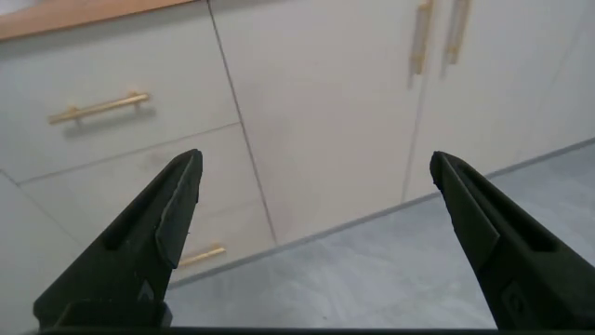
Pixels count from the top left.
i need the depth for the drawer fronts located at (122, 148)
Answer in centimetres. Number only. 57.5
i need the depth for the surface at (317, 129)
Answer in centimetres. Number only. 71.3
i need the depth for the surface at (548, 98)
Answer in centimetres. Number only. 90.4
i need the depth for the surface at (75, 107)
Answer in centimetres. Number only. 49.8
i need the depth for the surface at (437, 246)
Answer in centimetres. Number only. 98.8
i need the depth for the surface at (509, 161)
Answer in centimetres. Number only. 110.5
